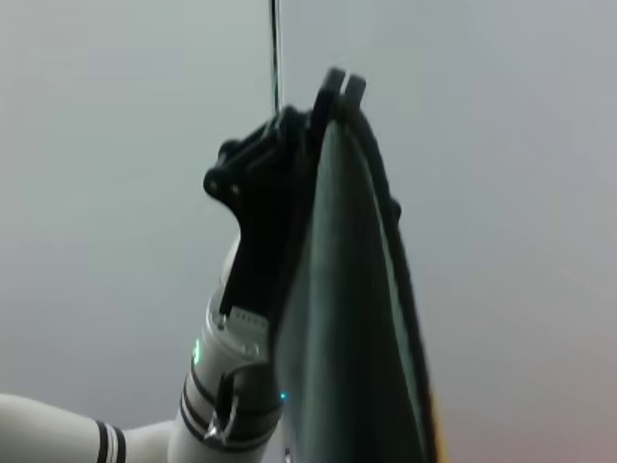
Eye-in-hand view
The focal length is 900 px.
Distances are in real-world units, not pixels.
Measure the spot at pixel (x=127, y=163) to the spot at pixel (x=17, y=29), straight line. Roughly is fine.
=> 0.15 m
What is the distance between the camera and the spot at pixel (x=18, y=76)? Roughly is fine.
=> 0.77 m
Give me the range from the camera to the spot at pixel (x=17, y=29). Roughly is fine.
=> 0.77 m
I'd like to know the distance between the spot at pixel (x=112, y=278) and the spot at pixel (x=18, y=76). Roughly is fine.
=> 0.19 m
Are the camera and the spot at pixel (x=456, y=312) more than 1.1 m apart? Write 1 for yes and 0 for no.
=> 0
